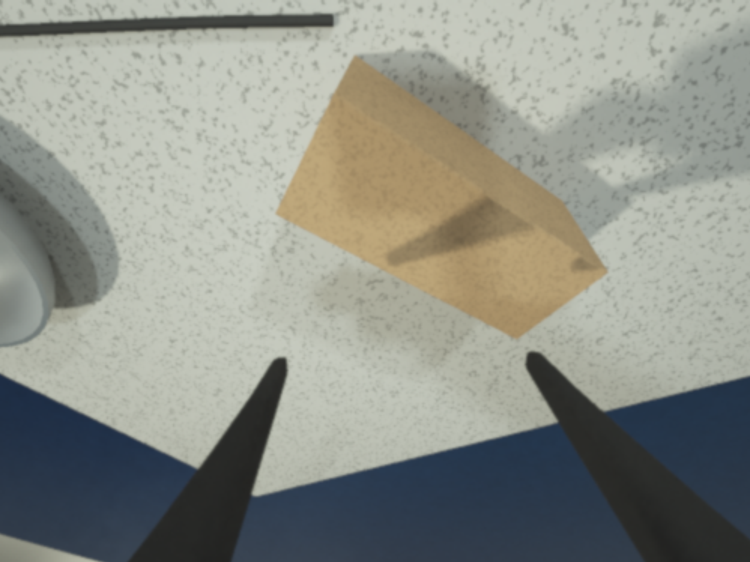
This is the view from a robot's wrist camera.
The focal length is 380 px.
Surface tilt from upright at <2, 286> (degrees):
58°
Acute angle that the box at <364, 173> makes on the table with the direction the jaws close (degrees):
32°
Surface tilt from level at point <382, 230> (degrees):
0°
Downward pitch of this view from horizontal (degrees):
50°
